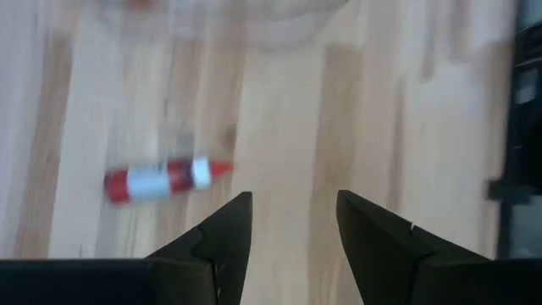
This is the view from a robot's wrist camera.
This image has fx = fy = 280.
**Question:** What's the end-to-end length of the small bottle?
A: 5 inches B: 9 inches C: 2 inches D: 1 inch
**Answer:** A

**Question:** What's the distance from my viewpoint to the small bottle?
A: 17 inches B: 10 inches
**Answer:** B

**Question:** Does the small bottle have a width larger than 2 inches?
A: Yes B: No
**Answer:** B

